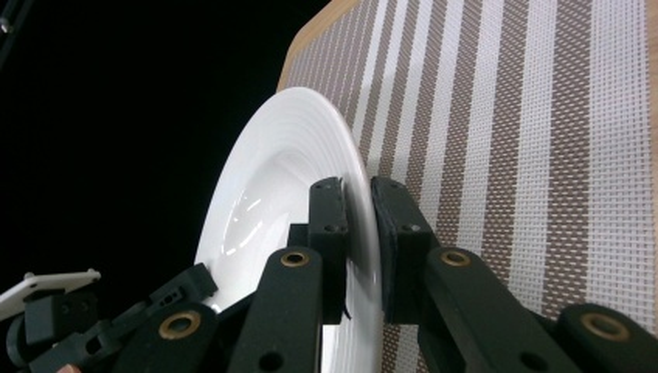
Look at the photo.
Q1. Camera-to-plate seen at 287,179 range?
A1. approximately 203 mm

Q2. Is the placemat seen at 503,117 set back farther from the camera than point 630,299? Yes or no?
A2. yes

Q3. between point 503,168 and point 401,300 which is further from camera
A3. point 503,168

